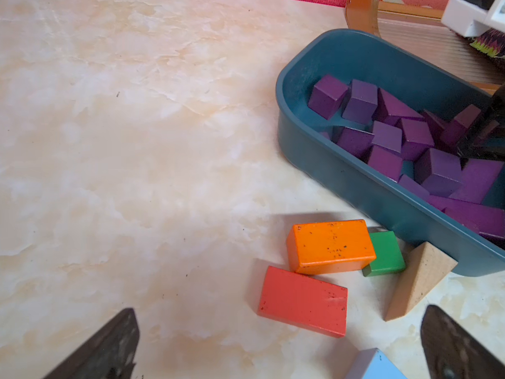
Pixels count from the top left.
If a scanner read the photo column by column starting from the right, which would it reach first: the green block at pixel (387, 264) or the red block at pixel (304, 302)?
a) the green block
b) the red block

a) the green block

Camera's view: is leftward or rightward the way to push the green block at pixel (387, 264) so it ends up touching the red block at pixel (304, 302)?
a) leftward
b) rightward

a) leftward

